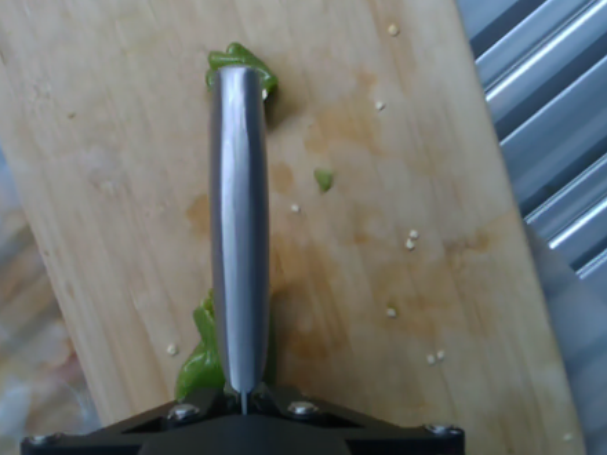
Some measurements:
[request] Let me know whether the spot at pixel (359,389) is farther from the camera than 10 cm. (Y/N)
[reply] Y
[request] the depth at the spot at pixel (551,219)?
[reply] 33.1 cm from the camera.
[request] Estimate the distance from the camera to the spot at pixel (51,37).
[reply] Roughly 30.3 cm.
[request] Distance, the spot at pixel (563,207) to the spot at pixel (69,199)?
[reply] Approximately 25.3 cm.
[request] How far away does the spot at pixel (563,207) sit from the point where this was shot?
[reply] 33.0 cm or so.
[request] Is the spot at pixel (69,199) less than 13 cm from the camera? (Y/N)
[reply] N
[request] the depth at the spot at pixel (512,157)?
[reply] It's roughly 32.7 cm from the lens.
